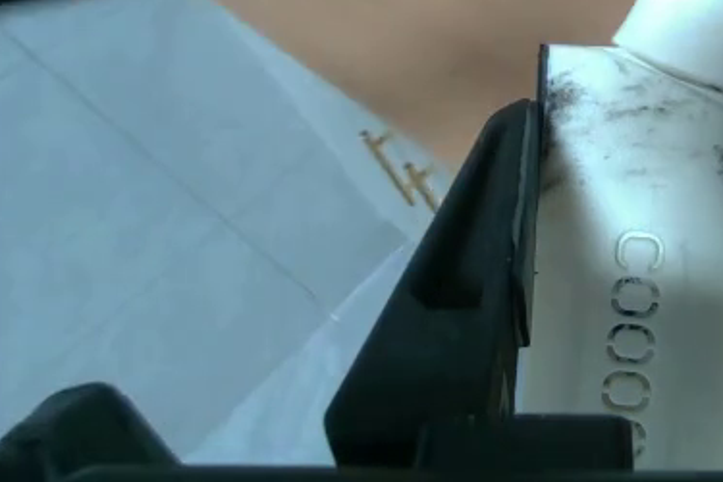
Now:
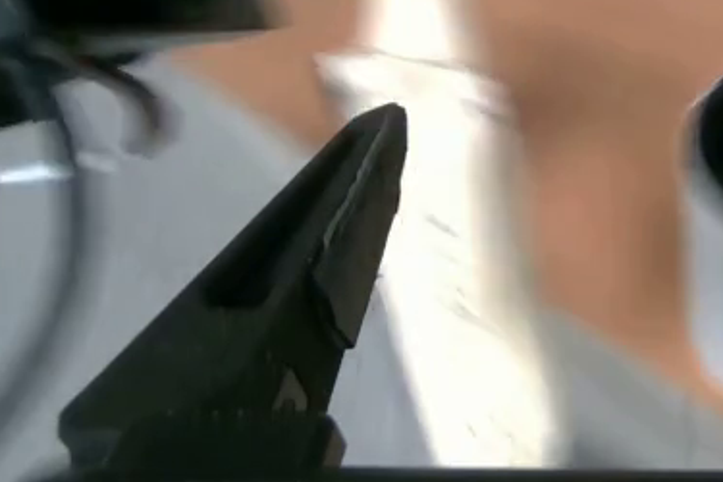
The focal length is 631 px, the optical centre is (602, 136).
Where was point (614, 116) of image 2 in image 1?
hidden
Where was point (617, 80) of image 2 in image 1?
hidden
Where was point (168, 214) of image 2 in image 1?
[191, 134]
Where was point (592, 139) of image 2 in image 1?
hidden
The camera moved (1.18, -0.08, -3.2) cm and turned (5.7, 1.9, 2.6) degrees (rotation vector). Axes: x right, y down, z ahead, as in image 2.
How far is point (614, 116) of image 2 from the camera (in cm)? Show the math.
Same point in image 1: hidden, so can't triangulate
Estimated depth ≈ 67.4 cm
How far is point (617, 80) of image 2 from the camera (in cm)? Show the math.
Same point in image 1: hidden, so can't triangulate
Estimated depth ≈ 71.7 cm
